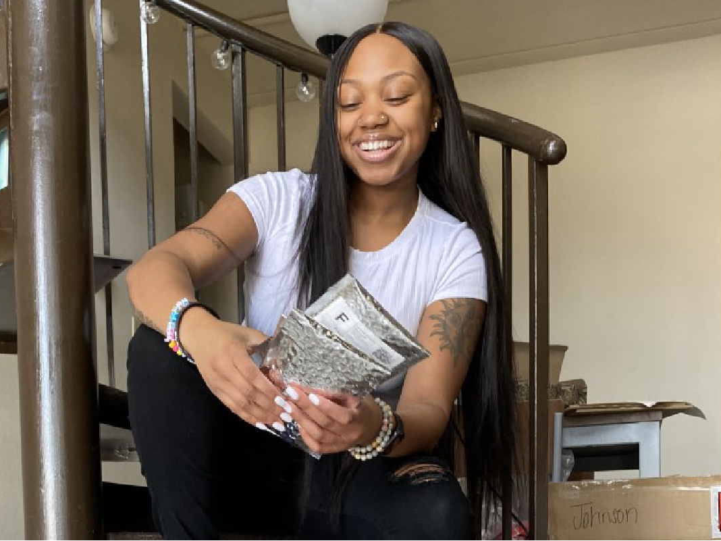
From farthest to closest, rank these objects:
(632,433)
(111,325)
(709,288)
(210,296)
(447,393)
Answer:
1. (210,296)
2. (709,288)
3. (632,433)
4. (111,325)
5. (447,393)

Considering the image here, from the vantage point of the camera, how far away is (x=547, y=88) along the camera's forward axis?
5.37 m

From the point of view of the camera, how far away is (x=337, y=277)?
1.37 meters

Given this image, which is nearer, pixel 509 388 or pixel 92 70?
pixel 509 388

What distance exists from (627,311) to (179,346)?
438 centimetres

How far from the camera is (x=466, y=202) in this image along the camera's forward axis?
59.8 inches

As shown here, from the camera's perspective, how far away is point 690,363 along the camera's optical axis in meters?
5.01

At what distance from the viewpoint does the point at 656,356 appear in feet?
16.7

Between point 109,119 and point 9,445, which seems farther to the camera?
point 109,119

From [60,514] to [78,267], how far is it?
0.32 metres

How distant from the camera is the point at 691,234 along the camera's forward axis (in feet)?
16.6

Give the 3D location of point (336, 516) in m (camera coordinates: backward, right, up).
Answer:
(-1.19, -0.03, -0.31)

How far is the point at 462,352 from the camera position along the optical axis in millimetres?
1330

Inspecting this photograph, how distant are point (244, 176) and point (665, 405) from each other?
4.65 feet

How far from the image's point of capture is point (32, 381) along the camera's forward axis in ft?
3.96

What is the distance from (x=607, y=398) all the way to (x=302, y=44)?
8.46 feet

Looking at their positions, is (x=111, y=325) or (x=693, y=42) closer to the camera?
(x=111, y=325)

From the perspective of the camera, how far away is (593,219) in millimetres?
5256

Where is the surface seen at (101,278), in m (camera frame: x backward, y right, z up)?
(-1.79, -0.50, -0.02)

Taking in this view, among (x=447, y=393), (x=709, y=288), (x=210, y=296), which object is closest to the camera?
(x=447, y=393)

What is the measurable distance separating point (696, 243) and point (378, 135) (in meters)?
4.04

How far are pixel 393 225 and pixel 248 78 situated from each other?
4310mm

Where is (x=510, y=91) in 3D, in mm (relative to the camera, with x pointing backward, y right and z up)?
(-5427, 871, 1038)
